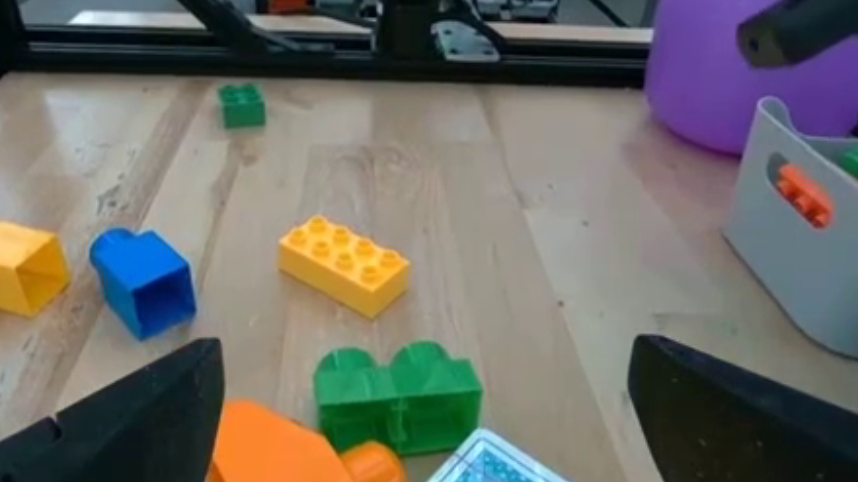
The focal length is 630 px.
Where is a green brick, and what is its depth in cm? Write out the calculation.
Position in the image: (406, 404)
Endpoints: (317, 406), (481, 392)
Span in the image = sqrt((481 - 317)^2 + (406 - 392)^2) = 165 px
True span: about 6.2 cm
Distance from the camera = focal length * true span / span in the image = 630 * 6.2 / 165 = 23.7 cm
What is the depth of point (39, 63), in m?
0.558
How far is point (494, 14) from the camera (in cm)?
203.7
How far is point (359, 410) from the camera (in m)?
0.238
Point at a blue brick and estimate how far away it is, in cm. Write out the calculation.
Position in the image: (141, 268)
Endpoints: (127, 231), (164, 328)
Span in the image = sqrt((164 - 127)^2 + (328 - 231)^2) = 104 px
True span: about 5.2 cm
Distance from the camera = focal length * true span / span in the image = 630 * 5.2 / 104 = 31.5 cm
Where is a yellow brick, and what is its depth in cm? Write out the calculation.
Position in the image: (350, 268)
Endpoints: (286, 236), (401, 294)
Span in the image = sqrt((401 - 286)^2 + (294 - 236)^2) = 129 px
True span: about 6.7 cm
Distance from the camera = focal length * true span / span in the image = 630 * 6.7 / 129 = 32.7 cm
